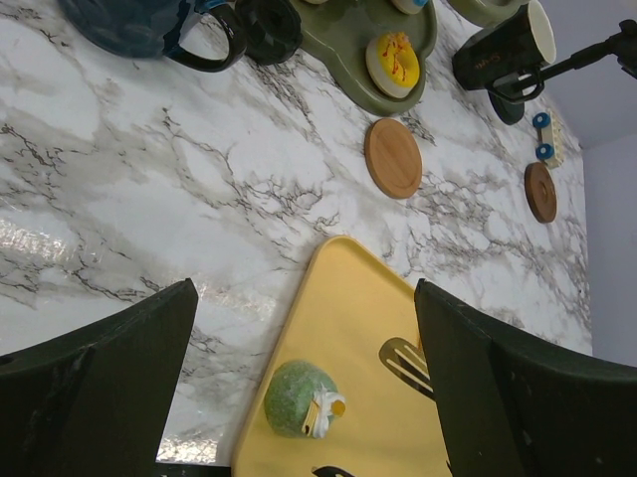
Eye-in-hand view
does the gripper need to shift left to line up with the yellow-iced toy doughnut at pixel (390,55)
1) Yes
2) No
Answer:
2
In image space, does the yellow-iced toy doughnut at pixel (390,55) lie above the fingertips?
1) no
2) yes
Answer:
2
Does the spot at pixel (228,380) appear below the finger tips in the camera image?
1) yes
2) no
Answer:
1
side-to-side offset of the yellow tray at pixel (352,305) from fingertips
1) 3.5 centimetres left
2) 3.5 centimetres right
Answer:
2
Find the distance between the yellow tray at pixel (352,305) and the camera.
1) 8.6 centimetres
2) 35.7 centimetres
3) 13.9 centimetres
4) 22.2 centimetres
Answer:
2
